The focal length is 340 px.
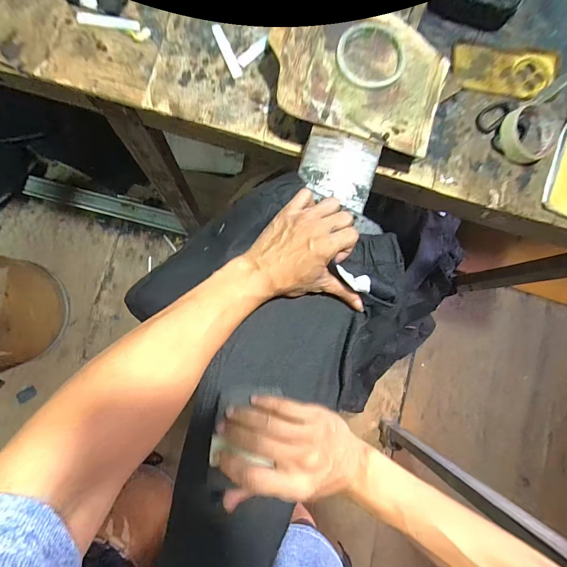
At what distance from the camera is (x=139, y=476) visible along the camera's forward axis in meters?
1.06

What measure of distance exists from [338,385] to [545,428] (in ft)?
5.80

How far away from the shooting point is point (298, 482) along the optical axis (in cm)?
30.6

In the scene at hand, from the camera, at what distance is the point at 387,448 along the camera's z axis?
138.9cm

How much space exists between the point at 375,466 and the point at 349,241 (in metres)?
0.24

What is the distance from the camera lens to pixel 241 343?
42.3cm

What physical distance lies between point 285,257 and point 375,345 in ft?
3.35

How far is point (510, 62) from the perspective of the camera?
56.2cm

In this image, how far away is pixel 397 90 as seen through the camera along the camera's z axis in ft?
1.54

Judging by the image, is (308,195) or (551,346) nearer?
(308,195)

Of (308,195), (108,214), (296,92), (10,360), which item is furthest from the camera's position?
(108,214)

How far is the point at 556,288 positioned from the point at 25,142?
7.727ft

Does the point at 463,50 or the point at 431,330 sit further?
the point at 431,330

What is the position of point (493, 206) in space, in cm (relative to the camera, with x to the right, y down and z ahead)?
(32.5, -11.9, 53.3)

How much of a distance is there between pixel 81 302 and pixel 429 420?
1477 mm

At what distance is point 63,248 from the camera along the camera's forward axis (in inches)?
51.64

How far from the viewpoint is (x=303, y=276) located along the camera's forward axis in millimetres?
389

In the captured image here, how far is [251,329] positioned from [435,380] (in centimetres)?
129.3

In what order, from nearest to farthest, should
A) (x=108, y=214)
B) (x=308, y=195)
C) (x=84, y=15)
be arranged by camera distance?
1. (x=308, y=195)
2. (x=84, y=15)
3. (x=108, y=214)

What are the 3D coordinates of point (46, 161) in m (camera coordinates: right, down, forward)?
(-0.928, -0.478, 1.353)

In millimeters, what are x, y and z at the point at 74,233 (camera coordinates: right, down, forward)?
(-811, -192, 1338)

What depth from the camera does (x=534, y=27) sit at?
1.925ft

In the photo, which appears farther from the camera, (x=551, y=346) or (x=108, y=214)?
(x=551, y=346)
